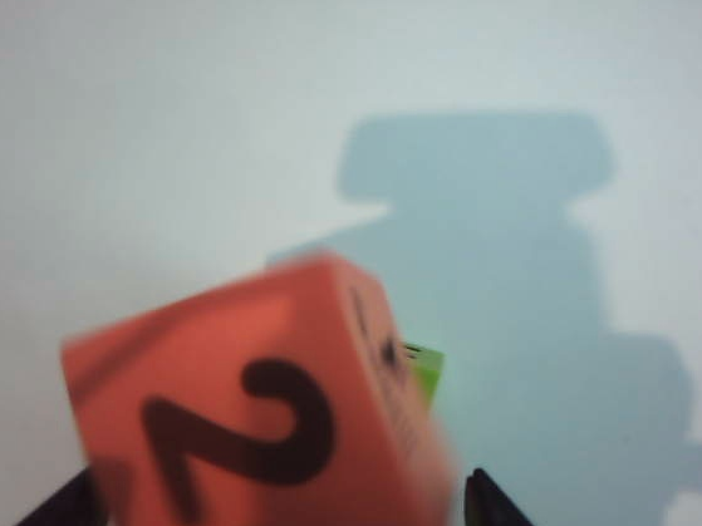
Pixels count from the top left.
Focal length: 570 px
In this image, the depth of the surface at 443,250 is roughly 18.9 cm.
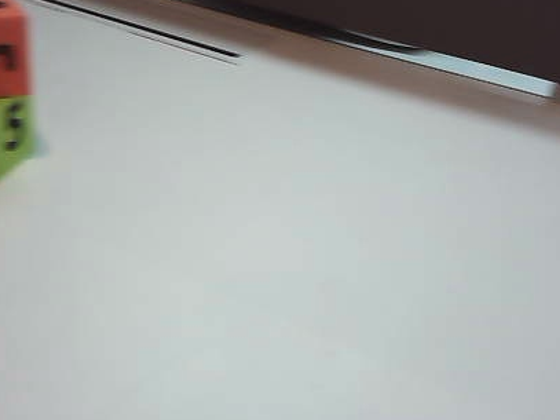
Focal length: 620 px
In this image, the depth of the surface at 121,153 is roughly 46.0 cm.
